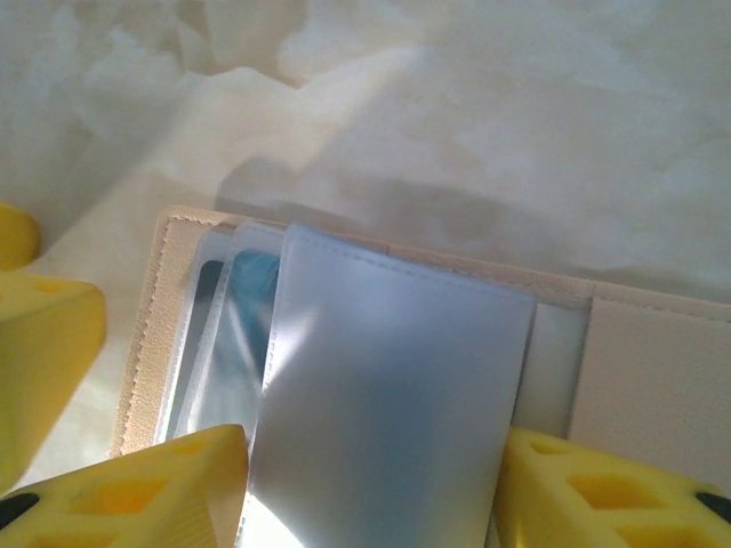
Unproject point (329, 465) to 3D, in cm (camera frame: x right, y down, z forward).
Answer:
(-0.7, 3.4, 8.2)

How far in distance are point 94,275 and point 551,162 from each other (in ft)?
0.401

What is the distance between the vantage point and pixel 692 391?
0.087 m

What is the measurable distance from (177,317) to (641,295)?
0.109 metres

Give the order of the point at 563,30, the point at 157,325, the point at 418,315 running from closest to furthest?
the point at 418,315, the point at 563,30, the point at 157,325

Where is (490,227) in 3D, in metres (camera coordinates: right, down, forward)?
(0.028, -0.011, 0.099)

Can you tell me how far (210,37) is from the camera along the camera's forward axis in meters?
0.120

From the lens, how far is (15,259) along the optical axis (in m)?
0.126

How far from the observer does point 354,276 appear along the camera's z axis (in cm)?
7.8

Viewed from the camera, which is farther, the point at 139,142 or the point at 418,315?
the point at 139,142

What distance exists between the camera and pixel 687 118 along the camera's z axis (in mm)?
91

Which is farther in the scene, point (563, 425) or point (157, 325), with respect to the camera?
point (157, 325)

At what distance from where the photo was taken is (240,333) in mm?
99

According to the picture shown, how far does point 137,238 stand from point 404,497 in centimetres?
9.6

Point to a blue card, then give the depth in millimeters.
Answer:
[249, 299], 99 millimeters

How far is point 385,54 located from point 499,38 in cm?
2.6

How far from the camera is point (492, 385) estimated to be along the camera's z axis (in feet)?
0.250

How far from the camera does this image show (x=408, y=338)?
0.252ft
